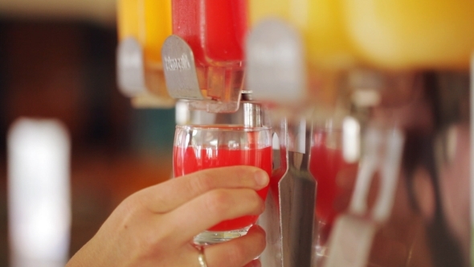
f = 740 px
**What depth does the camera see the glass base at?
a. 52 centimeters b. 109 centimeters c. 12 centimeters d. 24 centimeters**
a. 52 centimeters

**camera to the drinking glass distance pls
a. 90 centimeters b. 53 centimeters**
b. 53 centimeters

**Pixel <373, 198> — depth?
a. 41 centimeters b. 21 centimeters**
a. 41 centimeters

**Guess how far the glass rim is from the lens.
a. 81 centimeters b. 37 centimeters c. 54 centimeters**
c. 54 centimeters

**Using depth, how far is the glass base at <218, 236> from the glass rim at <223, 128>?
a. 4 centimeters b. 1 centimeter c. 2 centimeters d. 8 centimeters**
d. 8 centimeters

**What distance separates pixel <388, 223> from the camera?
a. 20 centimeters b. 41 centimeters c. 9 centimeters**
b. 41 centimeters

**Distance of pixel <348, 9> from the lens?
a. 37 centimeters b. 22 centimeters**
a. 37 centimeters

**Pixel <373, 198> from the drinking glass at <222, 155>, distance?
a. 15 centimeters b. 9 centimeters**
a. 15 centimeters

